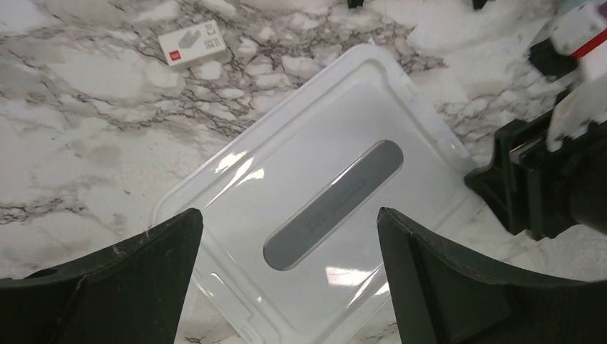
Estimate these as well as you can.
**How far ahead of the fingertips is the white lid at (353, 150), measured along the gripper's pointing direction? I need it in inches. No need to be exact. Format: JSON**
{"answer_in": 6}

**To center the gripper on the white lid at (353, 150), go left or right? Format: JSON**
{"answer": "right"}

